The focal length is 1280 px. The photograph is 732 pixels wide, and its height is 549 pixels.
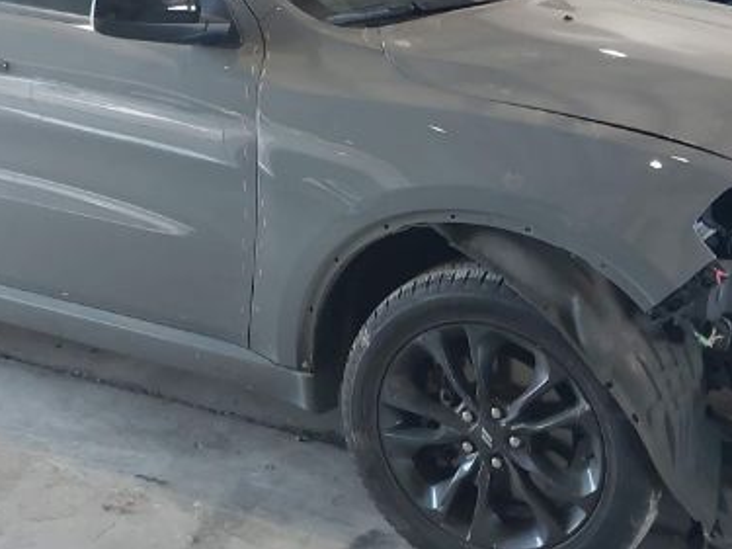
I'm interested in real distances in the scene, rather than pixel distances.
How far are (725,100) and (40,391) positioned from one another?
7.05 ft

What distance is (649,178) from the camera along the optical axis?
251cm

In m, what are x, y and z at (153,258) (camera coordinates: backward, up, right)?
(-3.08, 0.04, -0.52)

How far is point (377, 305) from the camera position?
3.00 metres

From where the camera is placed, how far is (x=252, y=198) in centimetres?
290

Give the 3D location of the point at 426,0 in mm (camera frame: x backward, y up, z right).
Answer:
(-3178, 683, 151)

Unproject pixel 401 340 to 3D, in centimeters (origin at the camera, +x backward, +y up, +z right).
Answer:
(-284, -14, 8)

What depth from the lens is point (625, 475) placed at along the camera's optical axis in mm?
2685

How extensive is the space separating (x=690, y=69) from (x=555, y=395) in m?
0.76

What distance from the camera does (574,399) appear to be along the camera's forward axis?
273cm

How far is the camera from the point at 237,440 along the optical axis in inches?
140

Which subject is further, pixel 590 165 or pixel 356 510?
pixel 356 510

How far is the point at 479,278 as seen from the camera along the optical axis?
2730 millimetres

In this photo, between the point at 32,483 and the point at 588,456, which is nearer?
the point at 588,456

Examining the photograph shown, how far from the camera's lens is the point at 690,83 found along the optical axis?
8.92 ft

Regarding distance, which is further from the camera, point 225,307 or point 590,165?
point 225,307

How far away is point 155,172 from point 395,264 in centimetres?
60

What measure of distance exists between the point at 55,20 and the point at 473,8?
1038 mm

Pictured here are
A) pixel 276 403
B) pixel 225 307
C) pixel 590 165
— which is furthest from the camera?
pixel 276 403

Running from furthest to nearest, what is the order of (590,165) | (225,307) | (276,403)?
(276,403)
(225,307)
(590,165)

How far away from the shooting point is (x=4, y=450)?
3.42 m

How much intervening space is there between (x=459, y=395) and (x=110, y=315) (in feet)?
3.09

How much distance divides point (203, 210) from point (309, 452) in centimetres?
86
